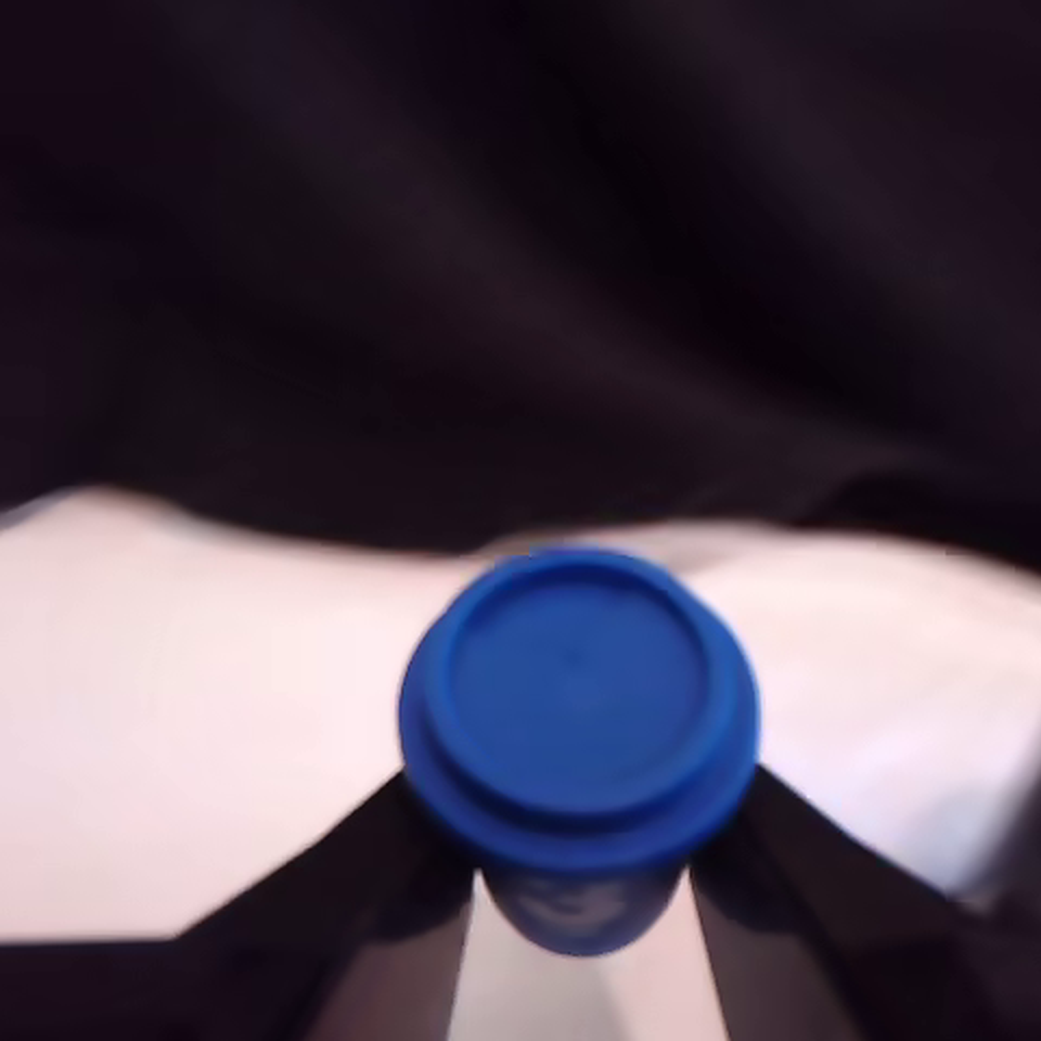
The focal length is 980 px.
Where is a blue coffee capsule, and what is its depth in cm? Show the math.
Position in the image: (580, 714)
Edges: (471, 853), (699, 597)
Span in pixels = √((699 − 471)² + (853 − 597)²) = 343 px
Physical span ≈ 3.1 cm
Depth = focal length × physical span ÷ span in pixels = 980 × 3.1 ÷ 343 = 8.9 cm
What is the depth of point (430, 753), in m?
0.085
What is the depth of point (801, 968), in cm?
8.1
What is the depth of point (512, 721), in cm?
8.5
